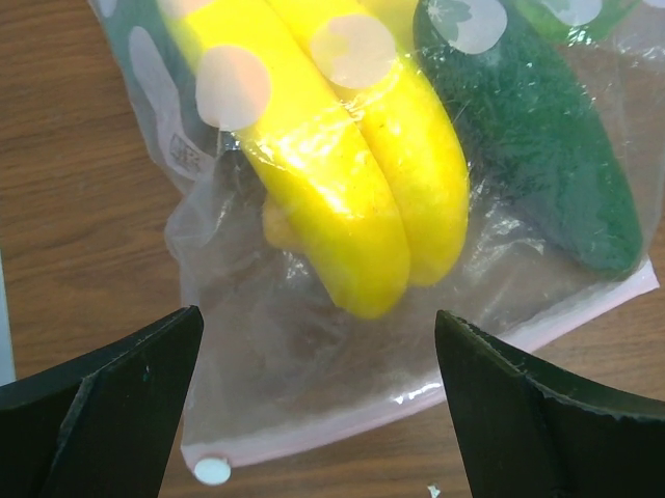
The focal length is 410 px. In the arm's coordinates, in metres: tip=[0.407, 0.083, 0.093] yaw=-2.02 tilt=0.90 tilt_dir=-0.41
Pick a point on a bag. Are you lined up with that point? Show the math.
Bag: pixel (384, 163)
Spot straight below the gripper: (328, 305)
Gap right in the picture ≈ 0.024 m
Gap up in the picture ≈ 0.054 m
Picture right, in the arm's axes = (cos(yaw), sin(yaw)) = (cos(-2.02), sin(-2.02)) = (-0.434, -0.901)
Picture up, in the arm's axes = (-sin(yaw), cos(yaw)) = (0.901, -0.434)
Move = gap right · picture right + gap up · picture up = 0.024 · (-0.434, -0.901) + 0.054 · (0.901, -0.434) = (0.038, -0.045) m
Goal = tip + move = (0.407, 0.083) + (0.038, -0.045) = (0.445, 0.038) m
Distance to move = √(0.038² + (-0.045)²) = 0.059 m
Lined up (within 0.02 m)? 0.059 ≥ 0.02, so no
